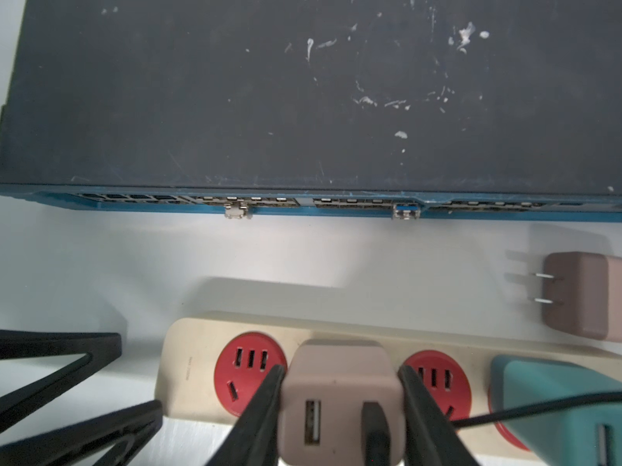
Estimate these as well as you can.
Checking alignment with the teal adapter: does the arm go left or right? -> From what I can see, right.
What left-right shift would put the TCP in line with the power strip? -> My estimate is 7.5 cm to the left.
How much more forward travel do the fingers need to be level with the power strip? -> 3.6 cm ahead.
